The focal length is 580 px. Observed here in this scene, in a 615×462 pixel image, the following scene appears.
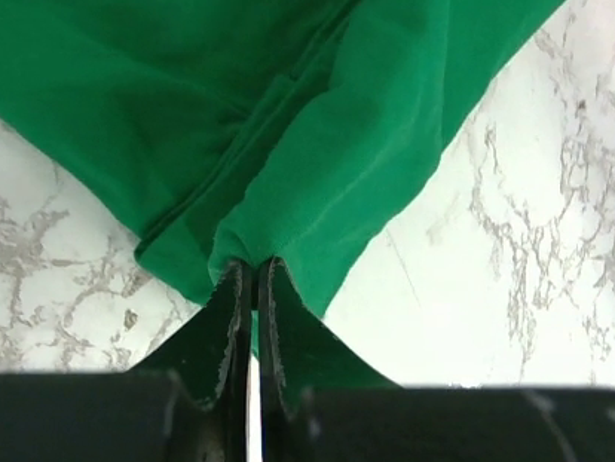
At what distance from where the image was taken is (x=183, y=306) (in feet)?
0.81

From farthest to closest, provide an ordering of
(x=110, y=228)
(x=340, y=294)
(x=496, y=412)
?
(x=340, y=294) → (x=110, y=228) → (x=496, y=412)

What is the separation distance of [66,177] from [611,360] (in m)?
0.39

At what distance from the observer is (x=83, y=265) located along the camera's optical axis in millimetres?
223

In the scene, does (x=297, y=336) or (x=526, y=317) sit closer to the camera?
(x=297, y=336)

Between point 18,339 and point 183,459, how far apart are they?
20.2 cm

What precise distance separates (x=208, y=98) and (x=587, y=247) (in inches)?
11.06

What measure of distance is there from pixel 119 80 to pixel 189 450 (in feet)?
0.63

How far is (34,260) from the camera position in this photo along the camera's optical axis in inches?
8.39

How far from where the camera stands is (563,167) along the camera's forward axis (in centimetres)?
36.6

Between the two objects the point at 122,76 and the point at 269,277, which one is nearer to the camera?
the point at 269,277

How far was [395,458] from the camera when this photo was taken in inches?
1.27

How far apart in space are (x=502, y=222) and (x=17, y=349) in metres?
0.26

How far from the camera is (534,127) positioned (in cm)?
34.7

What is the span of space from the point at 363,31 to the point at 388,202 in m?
0.06

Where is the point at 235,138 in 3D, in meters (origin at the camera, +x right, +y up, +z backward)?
(-0.029, 0.037, -0.232)

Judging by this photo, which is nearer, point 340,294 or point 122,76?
point 122,76

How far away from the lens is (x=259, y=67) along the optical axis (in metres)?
0.24

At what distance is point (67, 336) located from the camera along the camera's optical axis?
0.735 ft

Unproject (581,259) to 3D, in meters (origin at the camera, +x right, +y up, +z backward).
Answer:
(0.176, -0.018, -0.390)

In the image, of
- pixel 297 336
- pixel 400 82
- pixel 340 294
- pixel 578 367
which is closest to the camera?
pixel 297 336

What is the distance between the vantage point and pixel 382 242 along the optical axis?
0.985 ft

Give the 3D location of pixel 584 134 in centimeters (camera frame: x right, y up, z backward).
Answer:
(17.2, 6.1, -37.2)
